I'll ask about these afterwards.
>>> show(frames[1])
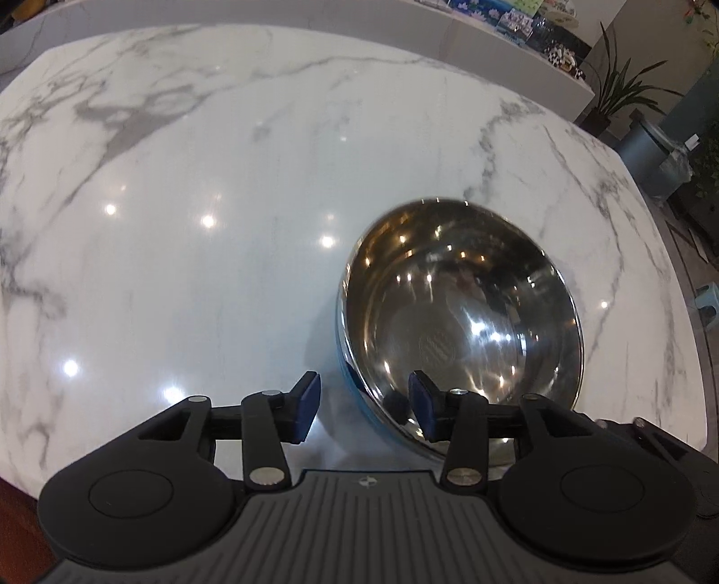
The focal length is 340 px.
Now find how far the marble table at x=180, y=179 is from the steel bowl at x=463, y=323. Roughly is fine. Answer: 0.22 m
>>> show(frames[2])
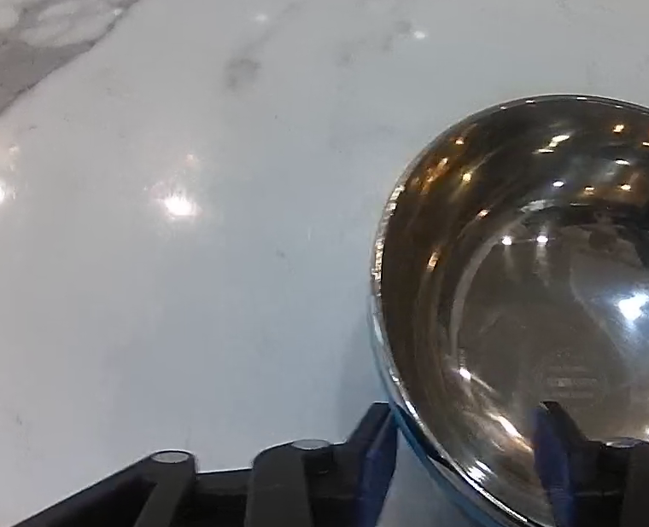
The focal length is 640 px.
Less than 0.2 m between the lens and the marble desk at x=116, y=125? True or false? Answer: false
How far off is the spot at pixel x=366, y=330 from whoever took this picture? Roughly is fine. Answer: 0.21 m
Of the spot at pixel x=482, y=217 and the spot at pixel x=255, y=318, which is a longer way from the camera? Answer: the spot at pixel x=255, y=318
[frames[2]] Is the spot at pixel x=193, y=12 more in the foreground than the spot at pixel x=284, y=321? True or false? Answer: false
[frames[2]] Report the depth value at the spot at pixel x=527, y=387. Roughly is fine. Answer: 0.16 m
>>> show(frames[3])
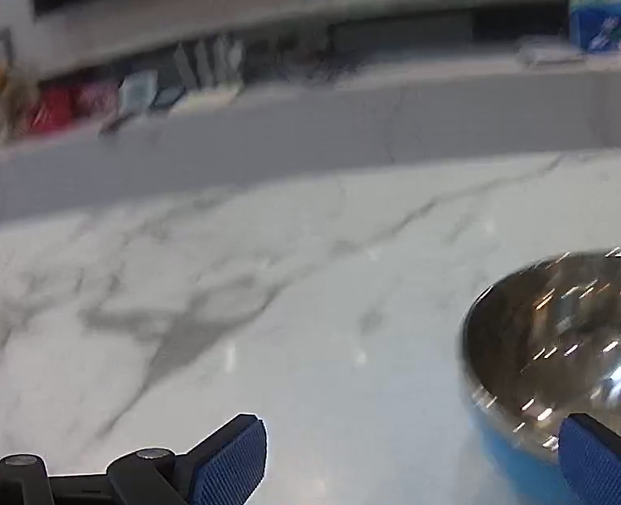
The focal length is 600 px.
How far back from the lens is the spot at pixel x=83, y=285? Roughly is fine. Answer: 0.51 m
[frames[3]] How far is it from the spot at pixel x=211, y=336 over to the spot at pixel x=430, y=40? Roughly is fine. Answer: 1.50 m
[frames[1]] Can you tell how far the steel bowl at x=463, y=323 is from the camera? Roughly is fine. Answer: 0.18 m
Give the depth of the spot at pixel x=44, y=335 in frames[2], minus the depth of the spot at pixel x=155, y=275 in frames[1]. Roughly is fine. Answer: 0.03 m
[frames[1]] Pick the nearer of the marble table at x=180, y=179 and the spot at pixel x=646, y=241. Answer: the marble table at x=180, y=179
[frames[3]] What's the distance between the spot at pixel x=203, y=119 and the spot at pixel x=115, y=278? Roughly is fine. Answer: 1.15 m
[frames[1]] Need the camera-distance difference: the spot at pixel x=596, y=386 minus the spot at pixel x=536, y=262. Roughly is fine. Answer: 0.06 m
